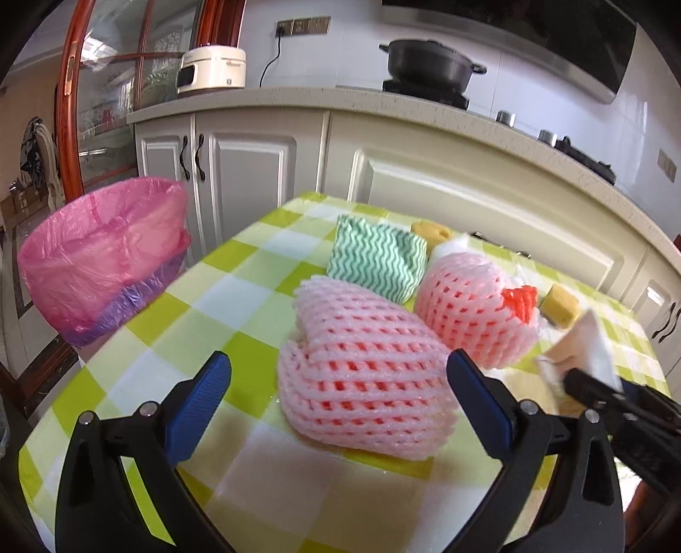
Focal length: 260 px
[request] what depth is the checked table located at <204, 306> at
In millimetres, please. No need to be exact.
[reply] Around 214 mm.
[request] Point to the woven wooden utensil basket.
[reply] I can't spot any woven wooden utensil basket.
[request] Give me the depth of the surface at <405, 64>. In millimetres, please. No need to be exact.
[reply] Around 461 mm.
